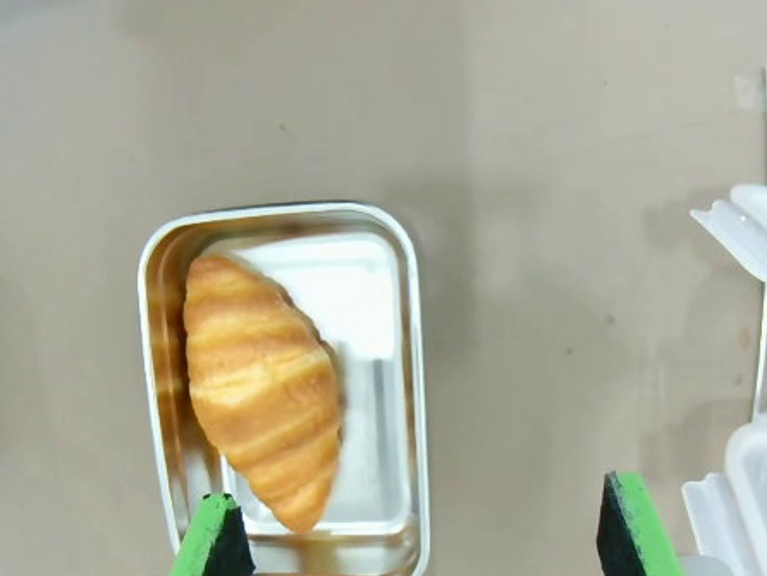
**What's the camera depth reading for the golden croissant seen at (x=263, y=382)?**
roughly 0.28 m

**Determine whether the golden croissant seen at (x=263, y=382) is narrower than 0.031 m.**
no

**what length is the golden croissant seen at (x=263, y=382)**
roughly 0.12 m

